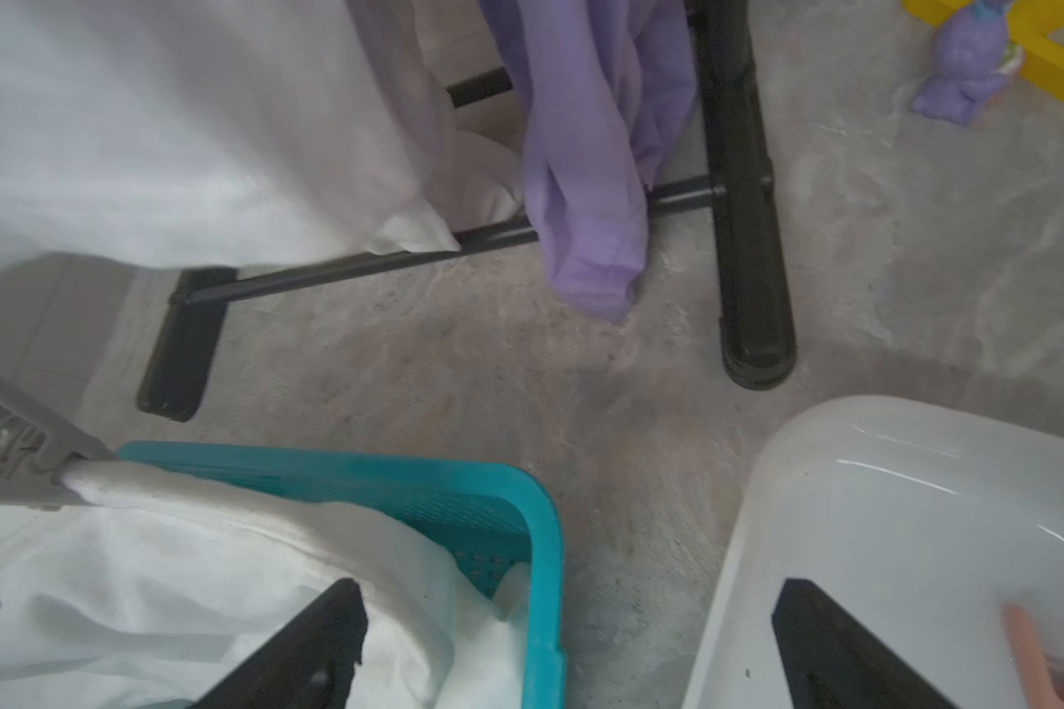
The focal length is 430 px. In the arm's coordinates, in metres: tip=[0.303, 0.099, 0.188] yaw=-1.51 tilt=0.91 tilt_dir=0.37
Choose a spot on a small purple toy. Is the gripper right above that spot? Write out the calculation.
Small purple toy: pixel (968, 61)
Where the gripper would land: (678, 564)
Error right in the picture ~ 0.180 m
Error up in the picture ~ 0.236 m
Picture right, in the arm's axes = (cos(yaw), sin(yaw)) = (cos(-1.51), sin(-1.51)) = (0.061, -0.998)
Picture up, in the arm's axes = (-sin(yaw), cos(yaw)) = (0.998, 0.061)
Move = error right * picture right + error up * picture up = 0.180 * (0.061, -0.998) + 0.236 * (0.998, 0.061) = (0.247, -0.165) m
New position = tip + move = (0.303, 0.099) + (0.247, -0.165) = (0.550, -0.066) m
Distance to move = sqrt(0.247**2 + (-0.165)**2) = 0.297 m
Lined up (within 0.02 m)? 0.297 >= 0.02, so no
